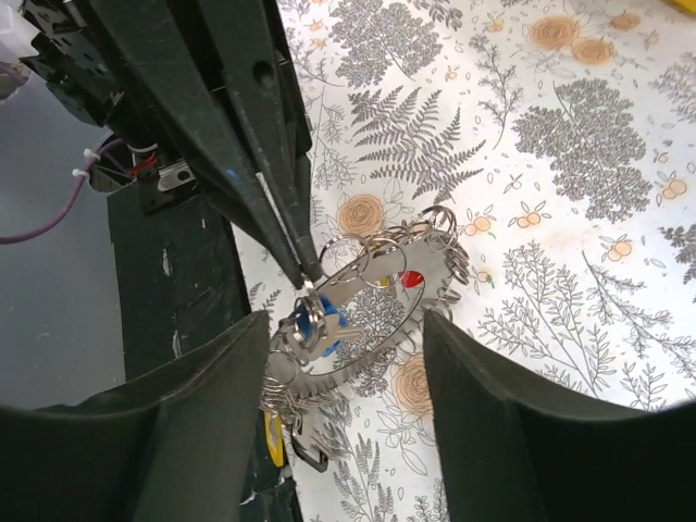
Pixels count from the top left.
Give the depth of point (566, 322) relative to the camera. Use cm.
28.0
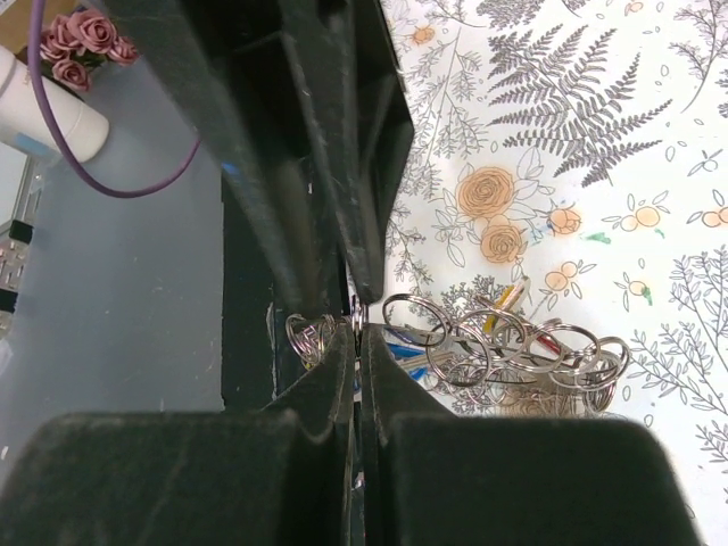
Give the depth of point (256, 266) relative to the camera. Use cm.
39.0
